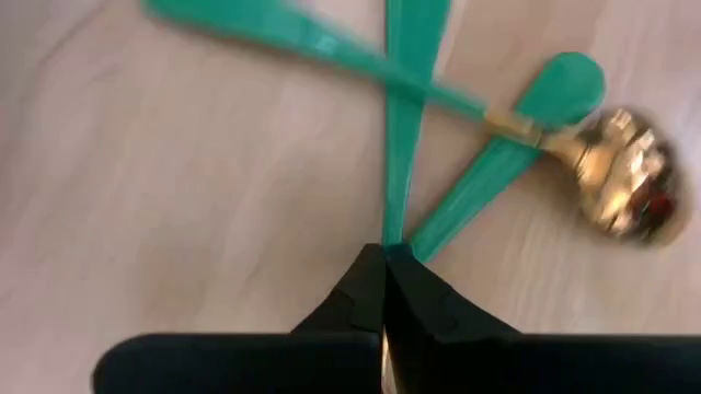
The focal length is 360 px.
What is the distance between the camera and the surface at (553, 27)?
4.9 in.
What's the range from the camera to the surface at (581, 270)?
5.0 in, roughly.
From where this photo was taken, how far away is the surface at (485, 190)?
About 4.6 in from the camera.
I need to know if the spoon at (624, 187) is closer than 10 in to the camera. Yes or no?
Yes
